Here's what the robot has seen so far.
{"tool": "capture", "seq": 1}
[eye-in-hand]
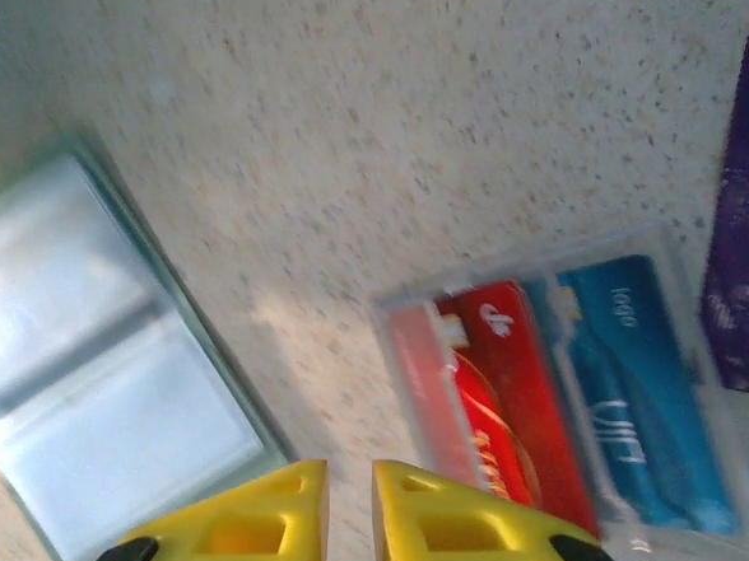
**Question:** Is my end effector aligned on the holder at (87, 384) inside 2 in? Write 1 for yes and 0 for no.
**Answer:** 0

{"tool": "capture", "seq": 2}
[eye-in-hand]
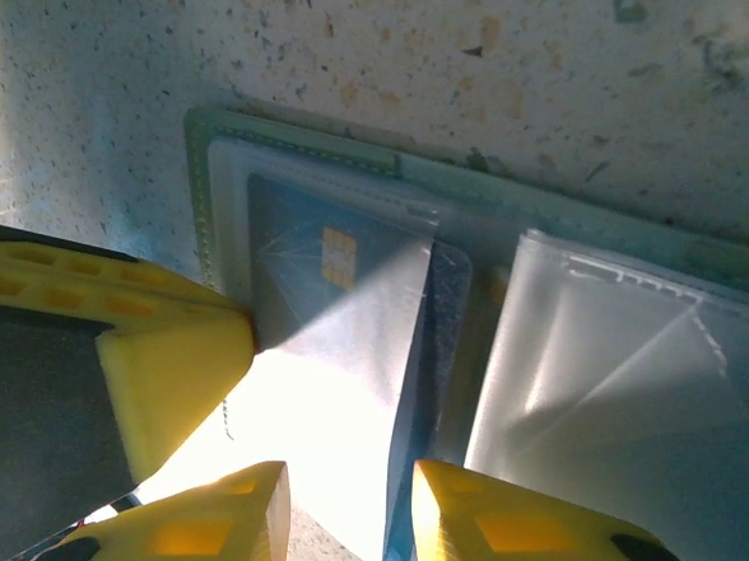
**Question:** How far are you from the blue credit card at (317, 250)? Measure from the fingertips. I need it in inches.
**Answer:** 1.8

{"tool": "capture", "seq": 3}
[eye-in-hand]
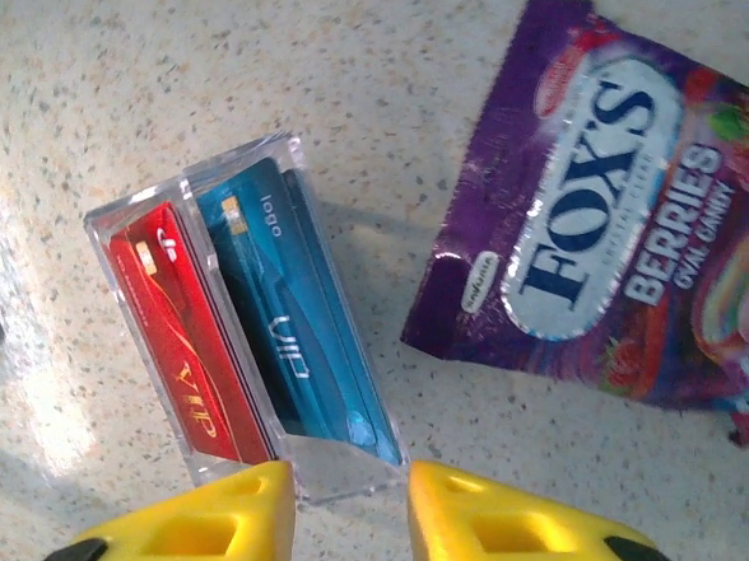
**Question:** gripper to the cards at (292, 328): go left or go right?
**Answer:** left

